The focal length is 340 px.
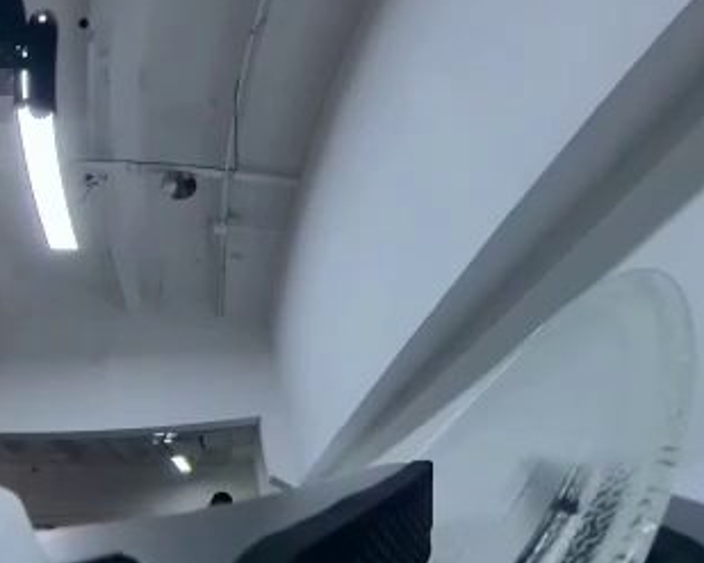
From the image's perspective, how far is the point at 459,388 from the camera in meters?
0.965

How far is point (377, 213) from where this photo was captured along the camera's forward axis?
1.162 metres

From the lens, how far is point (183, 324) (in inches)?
131.12

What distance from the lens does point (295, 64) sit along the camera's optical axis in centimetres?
184.2

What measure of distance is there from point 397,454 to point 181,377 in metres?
2.356

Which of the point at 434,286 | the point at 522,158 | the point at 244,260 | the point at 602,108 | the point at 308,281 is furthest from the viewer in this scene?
the point at 244,260

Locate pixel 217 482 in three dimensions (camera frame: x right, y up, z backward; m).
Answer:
(-2.244, -2.947, -5.057)

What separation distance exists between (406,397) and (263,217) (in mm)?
1828

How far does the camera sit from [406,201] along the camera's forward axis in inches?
38.40

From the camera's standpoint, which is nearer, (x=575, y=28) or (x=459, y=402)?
(x=575, y=28)

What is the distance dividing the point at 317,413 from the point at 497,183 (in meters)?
1.623

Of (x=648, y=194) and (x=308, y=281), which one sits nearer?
(x=648, y=194)

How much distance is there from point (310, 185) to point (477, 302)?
1508mm

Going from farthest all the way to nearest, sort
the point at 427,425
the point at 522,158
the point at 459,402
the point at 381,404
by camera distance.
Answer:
the point at 381,404, the point at 427,425, the point at 459,402, the point at 522,158

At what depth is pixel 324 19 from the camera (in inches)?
65.29

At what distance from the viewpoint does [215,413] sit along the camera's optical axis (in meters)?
2.881

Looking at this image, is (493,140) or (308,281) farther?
(308,281)

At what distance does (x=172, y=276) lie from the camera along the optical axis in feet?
9.943

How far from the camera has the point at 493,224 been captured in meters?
0.627

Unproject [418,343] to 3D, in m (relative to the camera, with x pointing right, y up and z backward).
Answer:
(0.181, -0.175, -0.962)

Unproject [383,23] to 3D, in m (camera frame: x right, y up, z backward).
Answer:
(0.055, 1.069, -1.301)

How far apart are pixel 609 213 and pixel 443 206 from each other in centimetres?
38.3

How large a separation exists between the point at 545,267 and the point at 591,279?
12.6 cm
